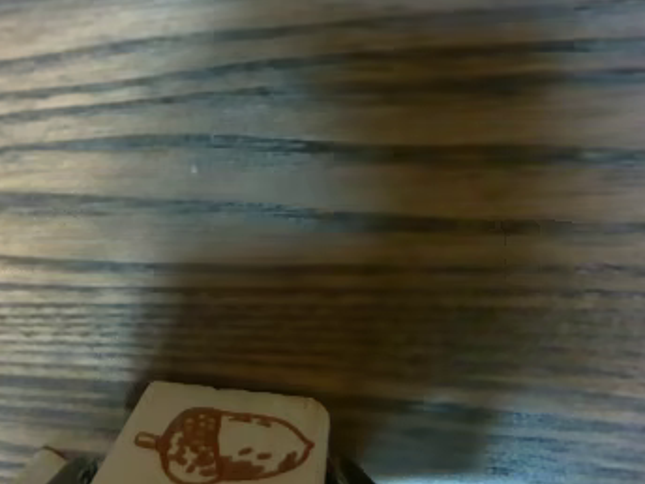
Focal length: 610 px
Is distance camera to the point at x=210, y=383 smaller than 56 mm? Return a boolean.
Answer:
False
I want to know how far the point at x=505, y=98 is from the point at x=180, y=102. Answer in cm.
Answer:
4.3 cm.
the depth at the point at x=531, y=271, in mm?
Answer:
89 mm.
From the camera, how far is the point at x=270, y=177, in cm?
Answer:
8.8 cm.
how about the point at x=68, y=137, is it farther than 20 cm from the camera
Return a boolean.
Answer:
False
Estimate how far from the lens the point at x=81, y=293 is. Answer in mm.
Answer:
97 mm.
